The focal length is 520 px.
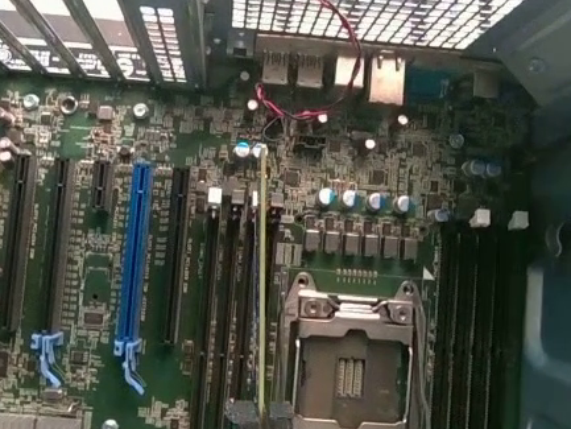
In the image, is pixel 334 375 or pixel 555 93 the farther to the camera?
pixel 334 375

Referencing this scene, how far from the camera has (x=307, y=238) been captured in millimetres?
272

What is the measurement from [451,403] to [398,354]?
3.8cm

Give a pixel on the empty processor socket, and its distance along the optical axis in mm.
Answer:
(348, 370), 273 mm

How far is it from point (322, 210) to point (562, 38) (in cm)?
12.9

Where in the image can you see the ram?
(264,289)

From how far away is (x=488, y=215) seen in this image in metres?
0.271

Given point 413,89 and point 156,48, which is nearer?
point 156,48

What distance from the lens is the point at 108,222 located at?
26.5 cm

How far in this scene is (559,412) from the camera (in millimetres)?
256

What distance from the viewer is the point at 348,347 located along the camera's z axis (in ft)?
0.893

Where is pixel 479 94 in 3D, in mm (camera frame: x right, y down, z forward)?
(97, -60, 271)

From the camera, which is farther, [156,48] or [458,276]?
[458,276]

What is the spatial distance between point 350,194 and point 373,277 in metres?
0.046

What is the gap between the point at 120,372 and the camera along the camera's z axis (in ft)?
0.852

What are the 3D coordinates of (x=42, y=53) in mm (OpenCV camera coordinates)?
(-115, -77, 236)

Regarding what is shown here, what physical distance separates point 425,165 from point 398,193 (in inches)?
0.83

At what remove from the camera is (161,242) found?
26.7cm

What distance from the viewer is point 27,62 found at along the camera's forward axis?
0.249 metres
